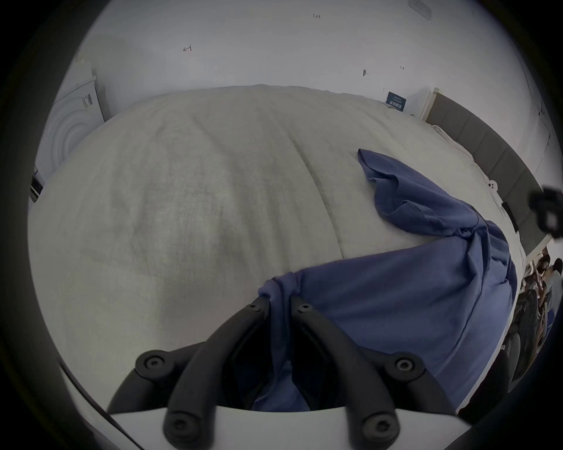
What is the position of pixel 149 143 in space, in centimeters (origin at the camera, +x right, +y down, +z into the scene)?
(-22.3, -13.9, 19.9)

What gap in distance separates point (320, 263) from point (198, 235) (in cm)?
9.5

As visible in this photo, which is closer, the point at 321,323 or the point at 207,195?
the point at 321,323

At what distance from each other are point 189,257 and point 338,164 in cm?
19.1

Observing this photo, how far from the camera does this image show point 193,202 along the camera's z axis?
0.136 metres

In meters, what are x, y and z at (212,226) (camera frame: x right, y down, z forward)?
(-0.055, 0.000, 0.125)

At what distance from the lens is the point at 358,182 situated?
0.177 metres

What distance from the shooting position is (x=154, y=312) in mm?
82

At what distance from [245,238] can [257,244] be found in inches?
0.41

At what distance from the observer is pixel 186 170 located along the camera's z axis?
16.1 centimetres

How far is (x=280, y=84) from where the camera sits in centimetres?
68.2

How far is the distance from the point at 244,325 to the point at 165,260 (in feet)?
0.269

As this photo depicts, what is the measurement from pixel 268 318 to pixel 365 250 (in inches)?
3.72

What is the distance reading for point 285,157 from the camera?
187 mm

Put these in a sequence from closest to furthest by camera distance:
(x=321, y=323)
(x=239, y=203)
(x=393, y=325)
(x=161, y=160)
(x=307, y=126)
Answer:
1. (x=321, y=323)
2. (x=393, y=325)
3. (x=239, y=203)
4. (x=161, y=160)
5. (x=307, y=126)

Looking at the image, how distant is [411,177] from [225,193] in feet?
0.819

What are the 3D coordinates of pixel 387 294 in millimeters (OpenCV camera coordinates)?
(81, 53, 104)

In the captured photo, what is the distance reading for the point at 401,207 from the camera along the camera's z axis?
0.143m

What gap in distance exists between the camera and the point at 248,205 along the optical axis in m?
0.140

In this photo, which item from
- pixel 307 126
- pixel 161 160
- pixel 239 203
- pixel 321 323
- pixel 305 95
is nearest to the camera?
pixel 321 323

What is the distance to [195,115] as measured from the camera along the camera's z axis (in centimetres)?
26.9

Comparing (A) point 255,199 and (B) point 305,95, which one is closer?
(A) point 255,199
